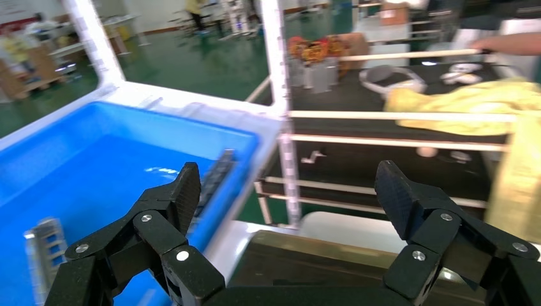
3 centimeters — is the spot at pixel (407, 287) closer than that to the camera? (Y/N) N
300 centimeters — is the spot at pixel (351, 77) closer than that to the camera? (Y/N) Y
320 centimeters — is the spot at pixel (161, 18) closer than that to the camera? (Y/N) N
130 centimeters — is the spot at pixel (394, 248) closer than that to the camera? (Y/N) Y
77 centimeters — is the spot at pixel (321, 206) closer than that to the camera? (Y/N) N
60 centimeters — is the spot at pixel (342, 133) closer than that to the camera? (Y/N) N
